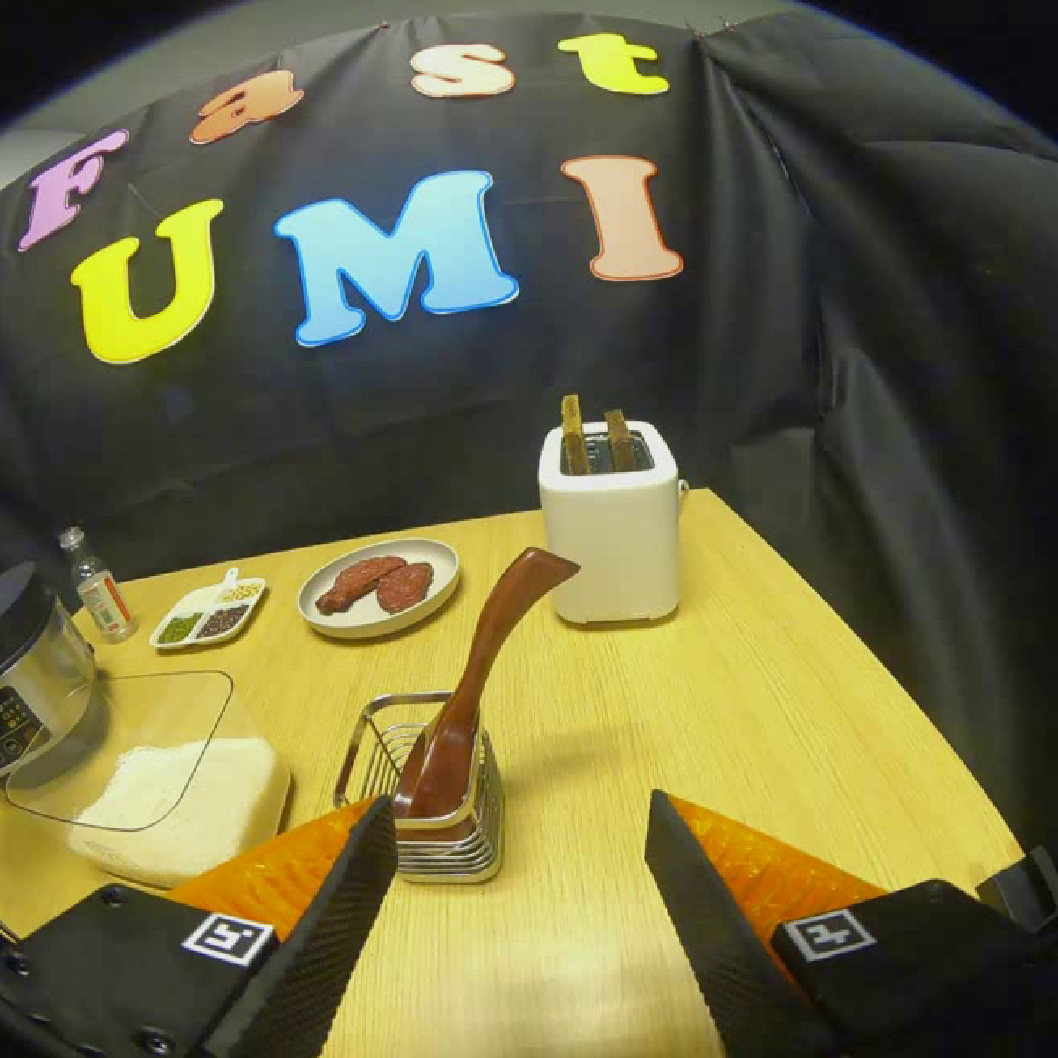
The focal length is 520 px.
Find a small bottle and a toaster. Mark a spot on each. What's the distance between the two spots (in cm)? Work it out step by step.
Small bottle: pixel (96, 591), depth: about 57.7 cm
Toaster: pixel (613, 518), depth: about 42.3 cm
Gap in the image plane: about 70.0 cm
Depth gap = 57.7 - 42.3 = 15.4 cm
Distance = sqrt(gap in the image plane^2 + depth gap^2) = sqrt(70.0^2 + 15.4^2) = 71.7 cm
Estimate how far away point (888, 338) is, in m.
0.54
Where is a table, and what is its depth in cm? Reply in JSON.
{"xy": [710, 710], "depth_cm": 37.2}
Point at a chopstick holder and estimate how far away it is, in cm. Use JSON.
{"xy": [455, 856], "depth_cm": 25.3}
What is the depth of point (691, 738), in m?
0.35
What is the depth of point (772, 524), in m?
0.81
